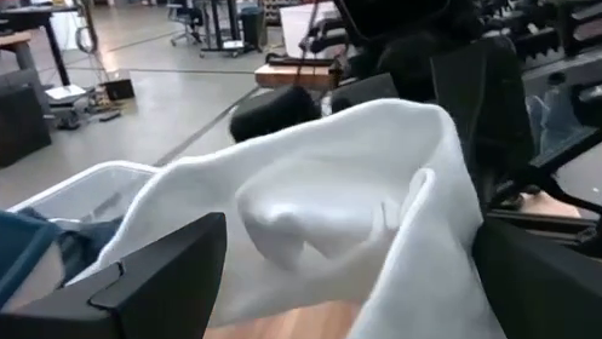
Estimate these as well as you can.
Quick one: depth of pixel (187,116)? Give it in feet. Round it. Return JSON. Answer: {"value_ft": 11}
Quick one: depth of pixel (222,113)? Give it in feet. Round it. Return JSON. Answer: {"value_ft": 11}
Quick one: depth of pixel (21,28)? Give it in feet. Round it. Return JSON. Answer: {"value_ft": 11}
Quick one: depth of pixel (108,137)? Give it in feet. Round it. Return JSON. Answer: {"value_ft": 10}
Quick one: depth of pixel (189,121)? Give it in feet. Round it. Return JSON. Answer: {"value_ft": 11}
Quick one: depth of pixel (74,134)? Give it in feet. Round it. Return JSON. Answer: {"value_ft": 11}
I want to know how far pixel (222,113) is from pixel (21,28). Give it in feet. Round it. Return JSON. Answer: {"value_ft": 6}
